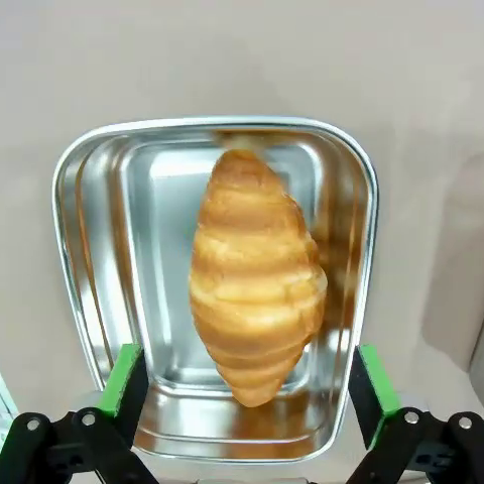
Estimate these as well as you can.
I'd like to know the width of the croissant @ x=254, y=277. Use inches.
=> 2.5 in
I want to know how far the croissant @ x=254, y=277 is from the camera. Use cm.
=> 15.5 cm
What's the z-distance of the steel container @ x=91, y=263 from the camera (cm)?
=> 15.9 cm
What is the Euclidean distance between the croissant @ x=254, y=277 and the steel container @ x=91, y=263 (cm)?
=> 7.6 cm
